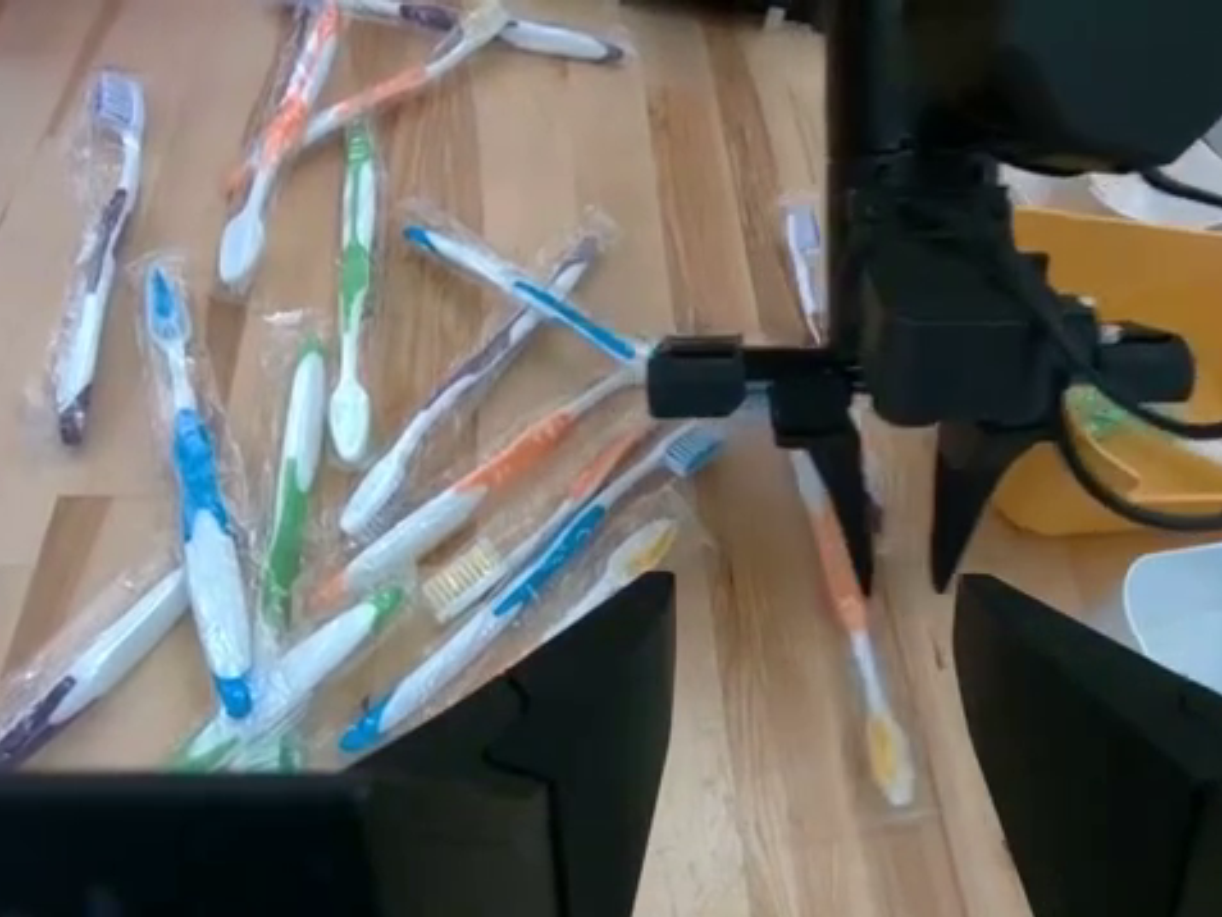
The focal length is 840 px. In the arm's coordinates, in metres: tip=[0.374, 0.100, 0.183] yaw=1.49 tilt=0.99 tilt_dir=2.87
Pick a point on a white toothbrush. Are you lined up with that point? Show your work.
White toothbrush: at (359, 208)
Going straight down, the gripper lands at: (606, 855)
Offset right in the picture ≈ -0.135 m
Offset up in the picture ≈ 0.252 m
Picture right, in the arm's axes = (cos(yaw), sin(yaw)) = (cos(1.49), sin(1.49)) = (0.081, 0.997)
Picture up, in the arm's axes = (-sin(yaw), cos(yaw)) = (-0.997, 0.081)
Move = offset right * picture right + offset up * picture up = -0.135 * (0.081, 0.997) + 0.252 * (-0.997, 0.081) = (-0.262, -0.114) m
Target = tip + move = (0.374, 0.100) + (-0.262, -0.114) = (0.112, -0.014) m
Distance to move = sqrt((-0.262)^2 + (-0.114)^2) = 0.286 m
Lined up (within 0.02 m)? 0.286 >= 0.02, so no
